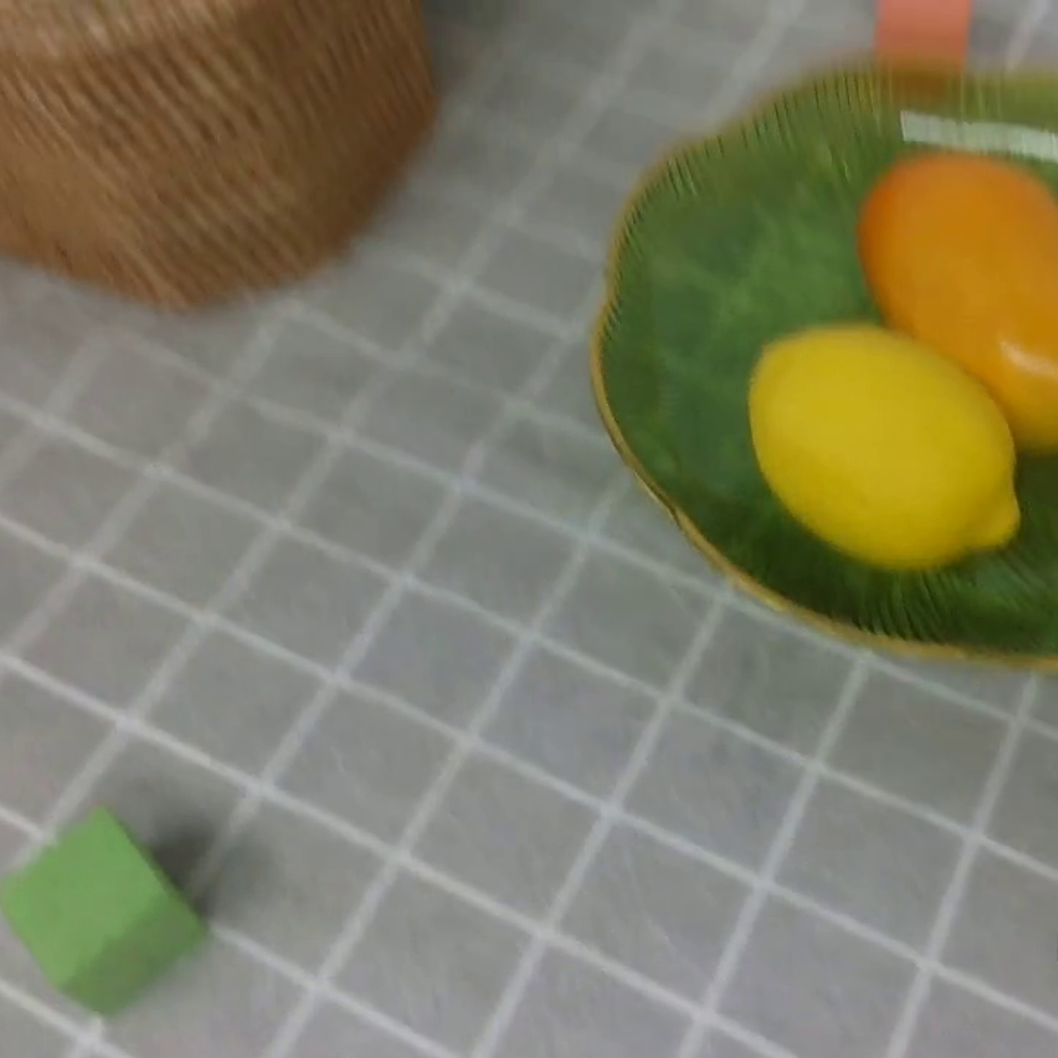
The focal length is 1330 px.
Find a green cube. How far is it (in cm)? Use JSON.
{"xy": [97, 913], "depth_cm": 33.9}
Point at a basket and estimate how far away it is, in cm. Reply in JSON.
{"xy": [149, 141], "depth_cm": 43.2}
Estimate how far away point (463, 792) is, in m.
0.387
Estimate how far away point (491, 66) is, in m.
0.538
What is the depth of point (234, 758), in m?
0.394
